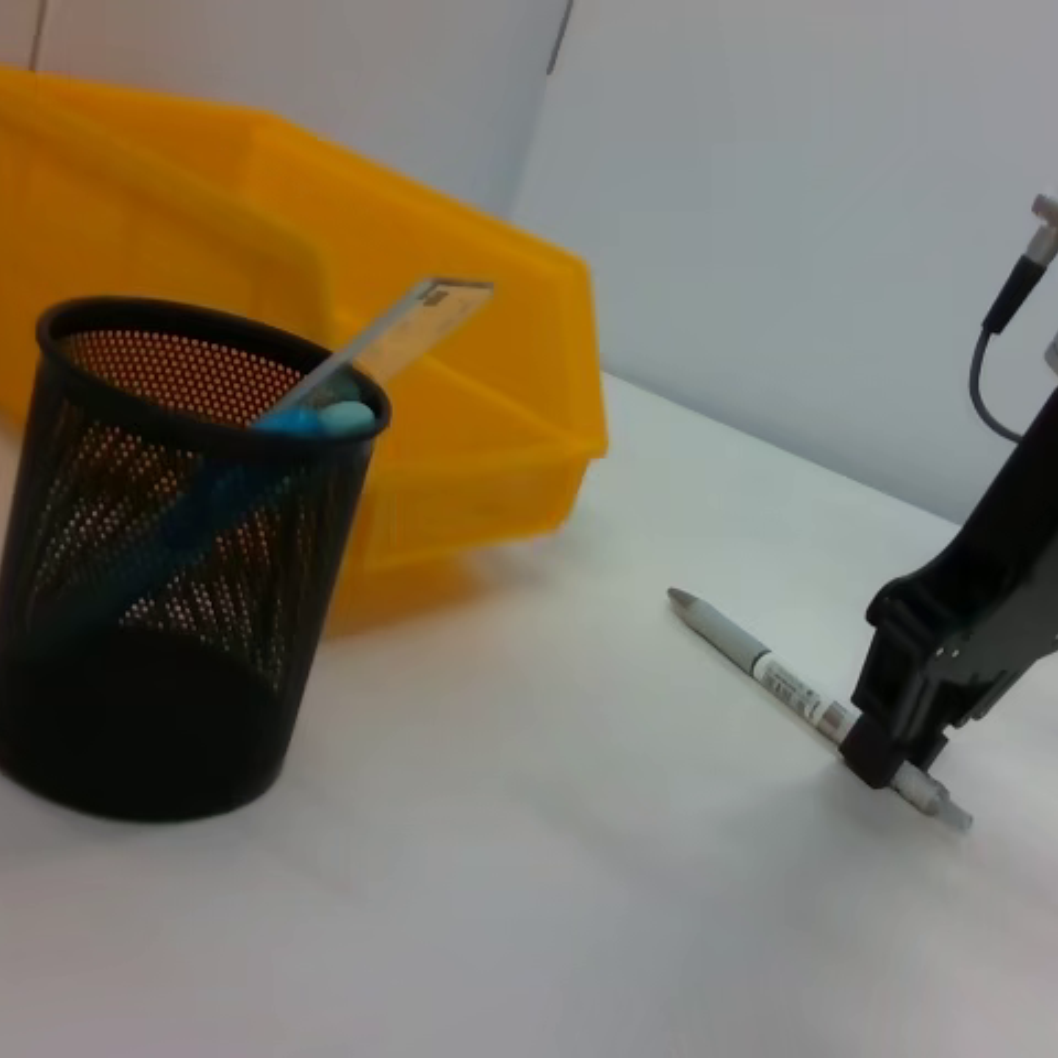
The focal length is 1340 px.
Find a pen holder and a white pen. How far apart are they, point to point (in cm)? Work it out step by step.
Pen holder: at (179, 534), depth ≈ 29.5 cm
White pen: at (829, 717), depth ≈ 47.8 cm
Difference in the image plane ≈ 19.7 cm
Depth difference = 47.8 − 29.5 = 18.3 cm
Distance = √(difference in the image plane² + depth difference²) = √(19.7² + 18.3²) = 26.9 cm
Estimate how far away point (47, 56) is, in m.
0.502
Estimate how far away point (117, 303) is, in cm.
33.6
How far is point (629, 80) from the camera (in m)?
0.820
